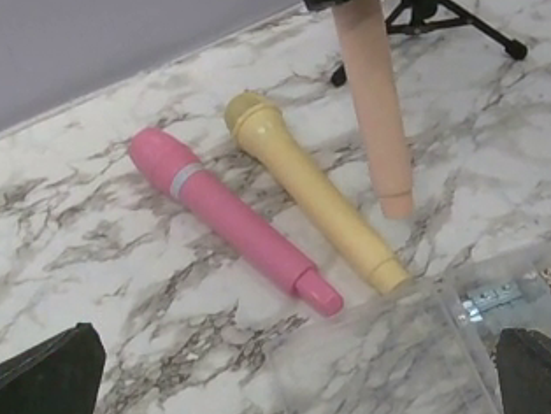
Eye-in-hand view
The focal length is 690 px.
**Question:** In the actual world, point column 225, row 93 is how far from point column 83, row 113 in centimeters? Answer in JSON.
**Answer:** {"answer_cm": 13.8}

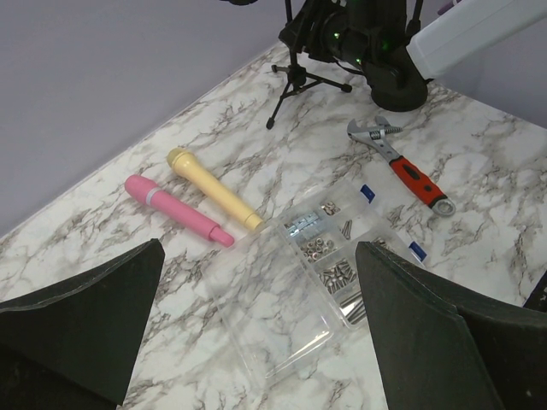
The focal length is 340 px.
**Question:** In the actual world, point column 323, row 156 is how far from point column 302, row 166 in centimeters? Answer in JSON.
**Answer:** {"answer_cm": 4.5}

